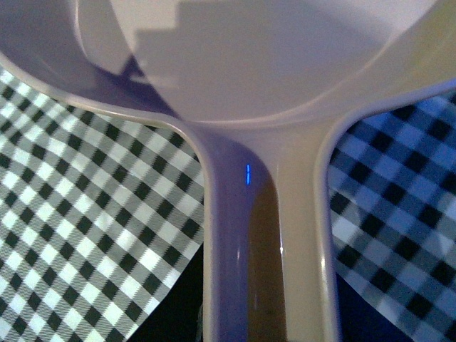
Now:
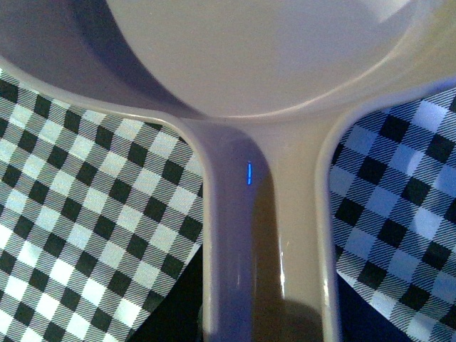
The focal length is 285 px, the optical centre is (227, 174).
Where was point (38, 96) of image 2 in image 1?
[134, 139]
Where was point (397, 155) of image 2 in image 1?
[430, 239]
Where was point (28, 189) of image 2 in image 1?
[113, 212]
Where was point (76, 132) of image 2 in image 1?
[161, 173]
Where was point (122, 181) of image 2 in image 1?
[193, 220]
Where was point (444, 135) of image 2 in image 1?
out of view
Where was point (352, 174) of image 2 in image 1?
[389, 248]
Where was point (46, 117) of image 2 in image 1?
[138, 156]
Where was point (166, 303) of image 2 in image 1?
on the gripper
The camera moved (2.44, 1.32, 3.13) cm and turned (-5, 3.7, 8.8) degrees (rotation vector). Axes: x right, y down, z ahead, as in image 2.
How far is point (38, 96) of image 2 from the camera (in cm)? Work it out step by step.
Match in image 1: (134, 139)
Lens distortion: small
Without the rotation = (134, 139) rotated by (5, -3.7, -8.8) degrees = (105, 129)
Disparity in x = 105 - 38 = 67 px
Pixels from centre = 105 - 227 = -122 px
Depth = (focal length * move right - pixels from centre * move ahead) / disparity = (285 * 2.44 - (-122) * 3.13) / 67 = (695.4 - (-381.86)) / 67 = 1077.26 / 67 = 16.1 cm
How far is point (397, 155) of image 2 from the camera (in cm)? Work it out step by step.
Match in image 1: (430, 239)
Lens distortion: small
Without the rotation = (430, 239) rotated by (5, -3.7, -8.8) degrees = (407, 183)
Disparity in y = 183 - 155 = 28 px
Pixels from centre = 183 - 174 = 9 px
Depth = (focal length * move down - pixels from centre * move ahead) / disparity = (285 * 1.32 - 9 * 3.13) / 28 = (376.2 - 28.17) / 28 = 348.03 / 28 = 12.4 cm
